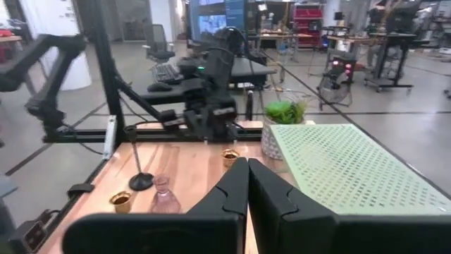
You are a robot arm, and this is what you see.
If the camera pans steadily, which direction, right or left, keeps the pale green perforated stand located at 348,173 in view the longest?
(A) right
(B) left
Answer: (A)
Where would you grab the pale green perforated stand located at 348,173, its right or left side, to pull it out toward the nearest side edge of the image?
(A) right
(B) left
Answer: (A)
Going by the picture, should the gold holder located at 120,200 be shifted right or left to make it more off-centre?
(A) right
(B) left
Answer: (B)
